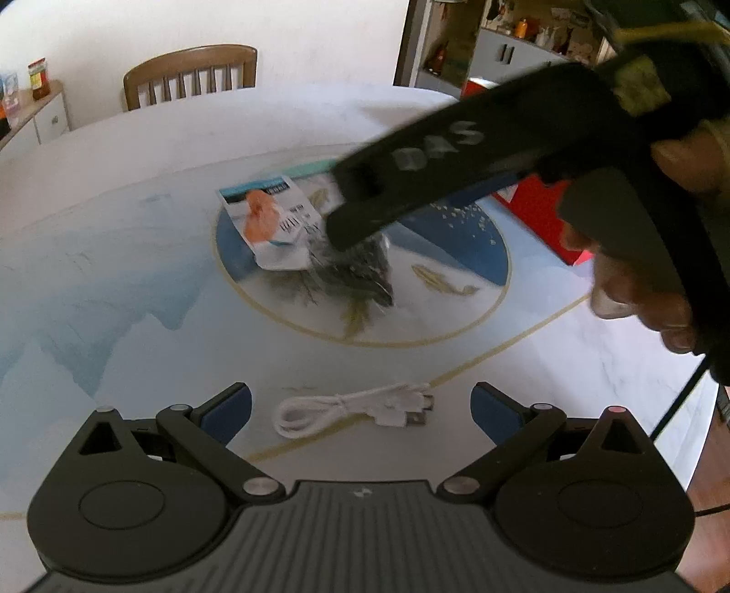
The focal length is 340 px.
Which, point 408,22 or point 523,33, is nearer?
point 523,33

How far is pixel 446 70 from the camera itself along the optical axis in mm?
2335

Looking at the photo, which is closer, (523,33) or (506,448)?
(506,448)

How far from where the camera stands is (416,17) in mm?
2225

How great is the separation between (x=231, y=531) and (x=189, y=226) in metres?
0.252

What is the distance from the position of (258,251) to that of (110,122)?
48.7 cm

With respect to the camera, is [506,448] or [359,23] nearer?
[506,448]

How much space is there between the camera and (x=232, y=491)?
57mm

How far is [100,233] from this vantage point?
22.8 cm

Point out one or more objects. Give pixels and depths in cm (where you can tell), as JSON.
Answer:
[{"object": "coiled white USB cable", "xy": [351, 411]}, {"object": "packet", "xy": [269, 219], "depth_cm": 24.0}, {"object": "wrapper", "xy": [361, 269], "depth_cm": 20.4}]

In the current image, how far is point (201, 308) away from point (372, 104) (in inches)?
18.41

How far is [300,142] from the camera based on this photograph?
1.198ft

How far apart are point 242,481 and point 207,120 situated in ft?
1.595

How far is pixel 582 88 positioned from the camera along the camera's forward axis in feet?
0.194

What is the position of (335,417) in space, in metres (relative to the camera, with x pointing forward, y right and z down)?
(0.167, -0.014, 0.058)

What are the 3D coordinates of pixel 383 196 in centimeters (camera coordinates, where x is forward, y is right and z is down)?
(8.5, 0.5, -2.8)

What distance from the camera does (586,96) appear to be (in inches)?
2.36

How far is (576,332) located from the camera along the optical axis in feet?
0.768
